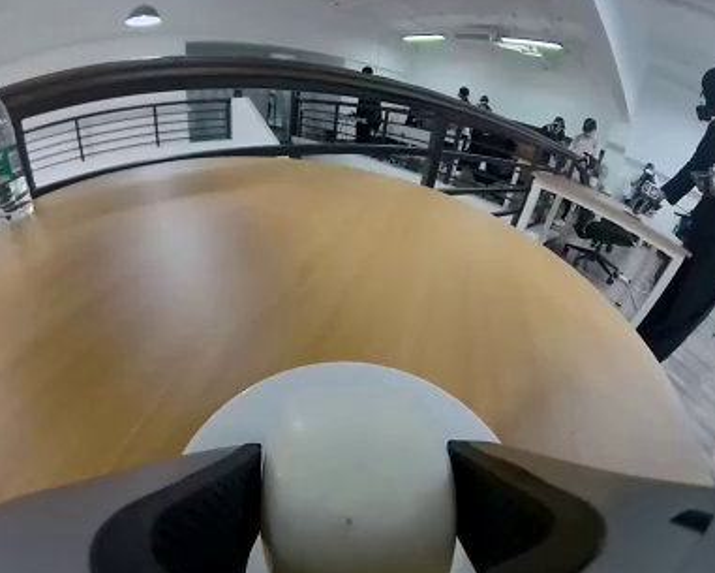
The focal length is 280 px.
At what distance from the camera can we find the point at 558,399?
15.8 cm

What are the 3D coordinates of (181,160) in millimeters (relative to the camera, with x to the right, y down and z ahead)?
(-403, -294, 561)

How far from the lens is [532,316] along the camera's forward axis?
23.3 centimetres

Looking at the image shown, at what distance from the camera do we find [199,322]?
175 mm

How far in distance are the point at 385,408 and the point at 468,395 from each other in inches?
3.70

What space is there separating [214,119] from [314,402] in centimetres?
701.7

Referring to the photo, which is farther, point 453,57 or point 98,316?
point 453,57

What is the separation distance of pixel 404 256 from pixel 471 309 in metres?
0.09

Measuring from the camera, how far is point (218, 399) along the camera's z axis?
0.435 feet

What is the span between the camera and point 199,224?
29.5 centimetres

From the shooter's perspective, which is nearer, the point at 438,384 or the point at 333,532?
the point at 333,532

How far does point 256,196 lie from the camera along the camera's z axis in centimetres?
38.7

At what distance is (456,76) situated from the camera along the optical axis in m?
5.31

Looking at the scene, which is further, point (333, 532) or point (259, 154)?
point (259, 154)

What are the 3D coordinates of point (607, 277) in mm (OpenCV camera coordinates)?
(2687, -134, 2483)

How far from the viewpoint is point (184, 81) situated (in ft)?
1.61

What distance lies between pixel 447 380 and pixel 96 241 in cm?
37.2
